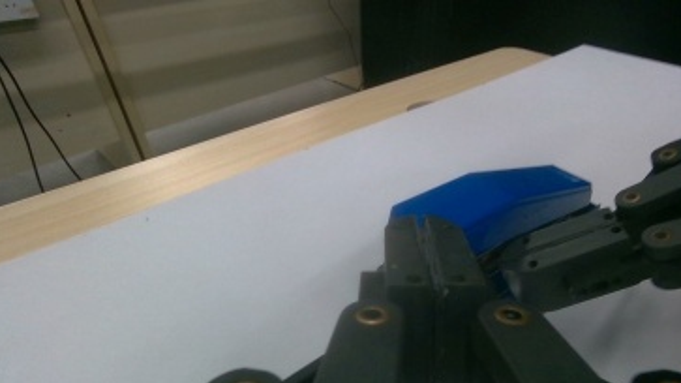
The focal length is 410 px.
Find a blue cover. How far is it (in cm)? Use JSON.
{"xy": [499, 203], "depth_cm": 14.0}
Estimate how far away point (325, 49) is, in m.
1.578
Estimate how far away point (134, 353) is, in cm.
15.7
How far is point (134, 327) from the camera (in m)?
0.167
